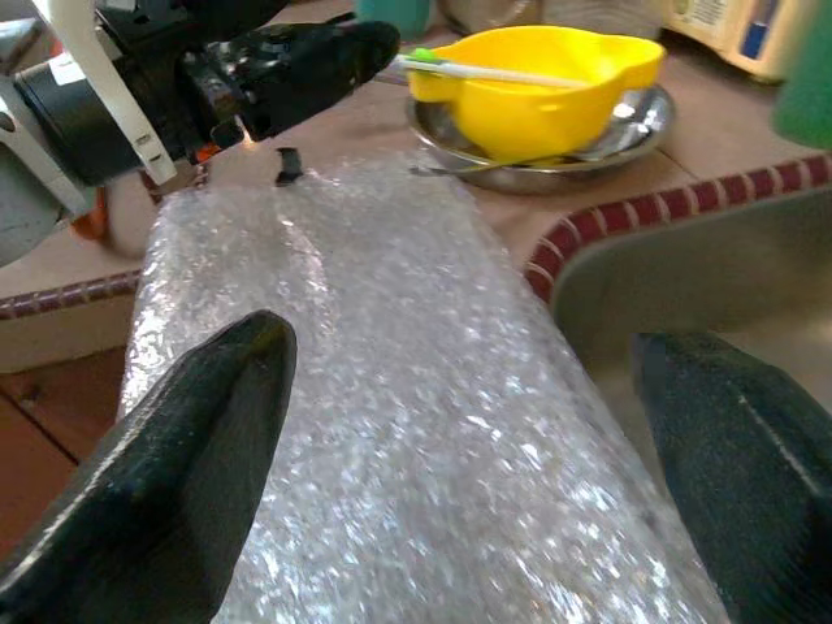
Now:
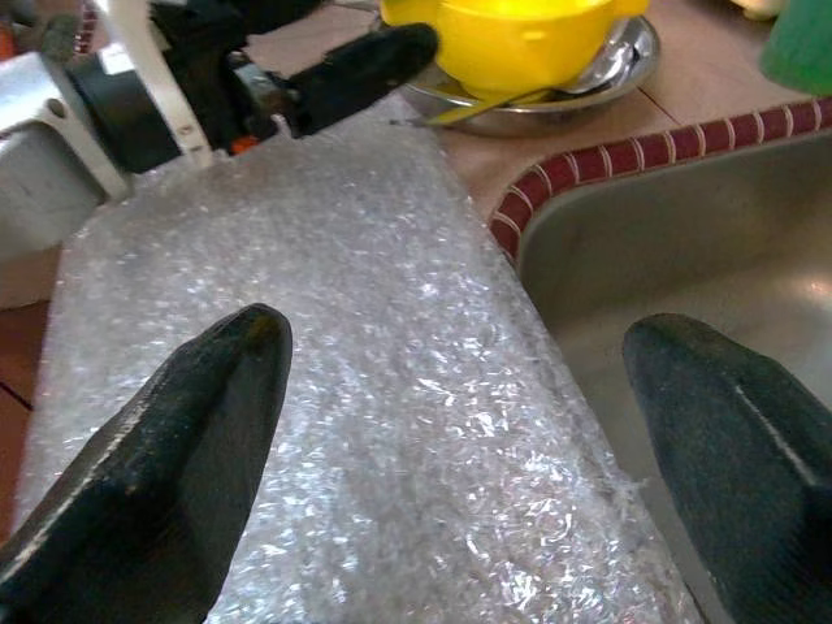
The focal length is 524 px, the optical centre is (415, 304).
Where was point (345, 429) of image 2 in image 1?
[400, 462]
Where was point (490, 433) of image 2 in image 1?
[536, 465]
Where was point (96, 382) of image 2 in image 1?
hidden
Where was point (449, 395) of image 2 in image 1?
[495, 430]
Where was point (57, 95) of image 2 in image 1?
moved
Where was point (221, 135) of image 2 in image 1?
moved
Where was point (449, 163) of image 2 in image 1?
[483, 219]
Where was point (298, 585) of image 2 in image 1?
[363, 605]
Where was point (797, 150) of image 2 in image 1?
[816, 200]
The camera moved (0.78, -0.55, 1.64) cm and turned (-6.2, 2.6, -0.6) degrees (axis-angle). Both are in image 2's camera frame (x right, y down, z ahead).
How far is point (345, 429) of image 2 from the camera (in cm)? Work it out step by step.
Same point in image 1: (400, 462)
Lens distortion: small
Corrected for the turn = (400, 462) rotated by (6.2, -2.6, 0.6) degrees = (376, 402)
Shift in x = 376 − 345 = 31 px
Pixels from centre = 376 − 415 = -39 px
Depth = (focal length × move right − pixels from centre × move ahead) / shift = (524 × 0.78 − (-39) × 1.64) / 31 = (408.72 − (-63.96)) / 31 = 472.68 / 31 = 15.2 cm
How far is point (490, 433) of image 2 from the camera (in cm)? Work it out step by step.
Same point in image 1: (536, 465)
Lens distortion: small
Corrected for the turn = (536, 465) rotated by (6.2, -2.6, 0.6) degrees = (507, 405)
Shift in y = 405 − 433 = -28 px
Pixels from centre = 405 − 304 = 101 px
Depth = (focal length × move down − pixels from centre × move ahead) / shift = (524 × (-0.55) − 101 × 1.64) / (-28) = (-288.2 − 165.64) / (-28) = -453.84 / (-28) = 16.2 cm
